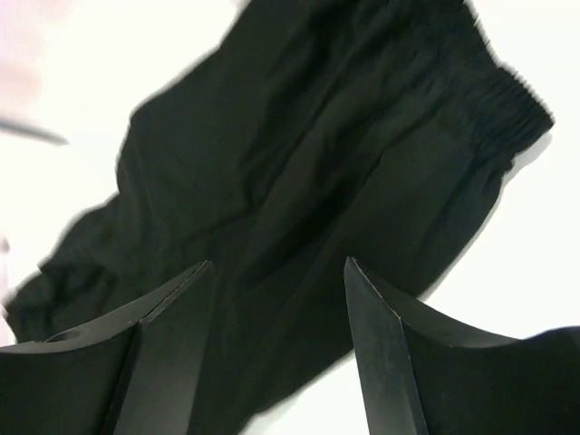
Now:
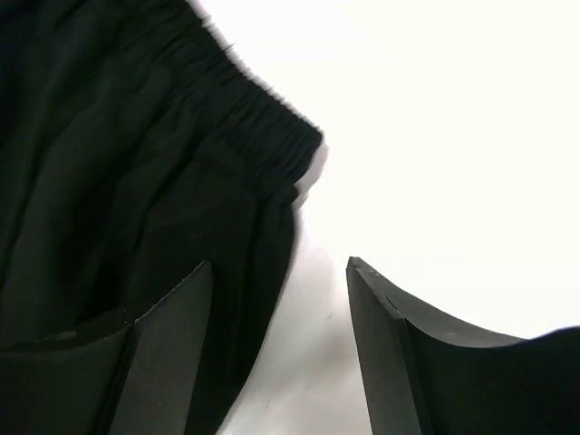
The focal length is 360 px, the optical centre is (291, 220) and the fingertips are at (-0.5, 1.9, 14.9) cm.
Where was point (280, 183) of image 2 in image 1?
[497, 153]
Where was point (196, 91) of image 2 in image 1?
[451, 68]
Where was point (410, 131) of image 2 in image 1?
out of view
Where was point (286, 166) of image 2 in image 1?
[509, 139]
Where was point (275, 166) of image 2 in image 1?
[498, 137]
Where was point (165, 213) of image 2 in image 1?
[398, 153]
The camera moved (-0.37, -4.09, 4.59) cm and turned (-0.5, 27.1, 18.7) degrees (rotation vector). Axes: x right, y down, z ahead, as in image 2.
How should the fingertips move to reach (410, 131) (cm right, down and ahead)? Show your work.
Match in image 1: out of view, so can't triangulate
Depth: about 16.6 cm
Right of the camera = (x - centre x) * depth / focal length = (410 - 291) * 16.6 / 360 = 5.5 cm
Down from the camera = (y - centre y) * depth / focal length = (131 - 220) * 16.6 / 360 = -4.1 cm
From the fingertips = (right, down, depth) - fingertips = (5.5, -4.1, 16.6) - (-0.5, 1.9, 14.9) = (6.0, -6.0, 1.7) cm
Is that point where the fingertips would close? no
